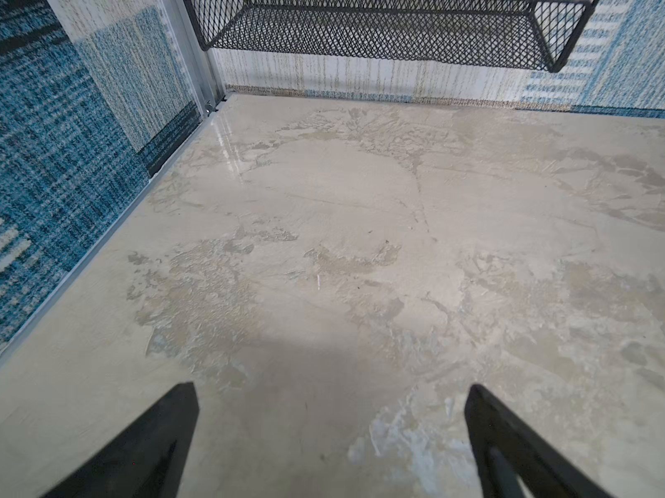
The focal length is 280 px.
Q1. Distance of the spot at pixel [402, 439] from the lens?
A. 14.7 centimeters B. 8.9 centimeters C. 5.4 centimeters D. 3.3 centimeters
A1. A.

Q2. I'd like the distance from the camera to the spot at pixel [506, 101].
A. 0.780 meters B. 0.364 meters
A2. B.

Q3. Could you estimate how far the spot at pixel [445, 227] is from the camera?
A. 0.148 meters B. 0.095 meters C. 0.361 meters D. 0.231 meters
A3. D.

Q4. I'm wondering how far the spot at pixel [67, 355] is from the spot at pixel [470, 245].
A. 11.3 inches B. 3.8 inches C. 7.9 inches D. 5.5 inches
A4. A.

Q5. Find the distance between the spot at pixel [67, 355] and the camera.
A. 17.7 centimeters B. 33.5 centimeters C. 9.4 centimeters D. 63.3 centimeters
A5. A.

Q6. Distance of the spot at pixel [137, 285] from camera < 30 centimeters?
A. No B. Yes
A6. B.

